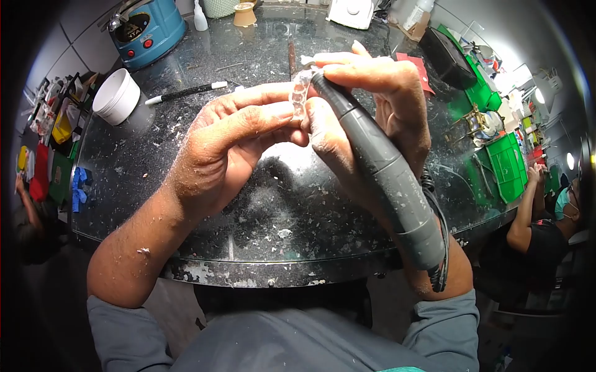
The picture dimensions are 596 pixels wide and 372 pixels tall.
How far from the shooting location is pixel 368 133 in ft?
0.318

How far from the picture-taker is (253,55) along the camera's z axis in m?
0.272

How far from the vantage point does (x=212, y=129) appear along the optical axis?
0.341 ft

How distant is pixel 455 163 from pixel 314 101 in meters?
0.342

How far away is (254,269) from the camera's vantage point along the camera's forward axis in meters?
0.202

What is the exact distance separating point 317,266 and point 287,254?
39 millimetres

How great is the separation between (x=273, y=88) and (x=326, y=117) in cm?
5.2

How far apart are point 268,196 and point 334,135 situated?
0.140 meters

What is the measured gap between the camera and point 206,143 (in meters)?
0.102

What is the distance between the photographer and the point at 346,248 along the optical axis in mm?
223

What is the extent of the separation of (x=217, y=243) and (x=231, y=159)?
107mm

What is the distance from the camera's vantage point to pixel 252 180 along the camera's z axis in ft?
0.734

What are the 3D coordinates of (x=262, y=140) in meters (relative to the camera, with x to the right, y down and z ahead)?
(-0.041, -0.041, 0.185)

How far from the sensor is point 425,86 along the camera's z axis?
1.016 ft

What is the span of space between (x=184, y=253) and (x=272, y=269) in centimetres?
11.4

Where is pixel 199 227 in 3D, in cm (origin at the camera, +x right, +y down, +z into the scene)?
(-12.4, 5.5, 20.1)

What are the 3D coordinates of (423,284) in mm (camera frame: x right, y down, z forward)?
(156, 134, 184)

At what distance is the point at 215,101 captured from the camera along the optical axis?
0.129 m
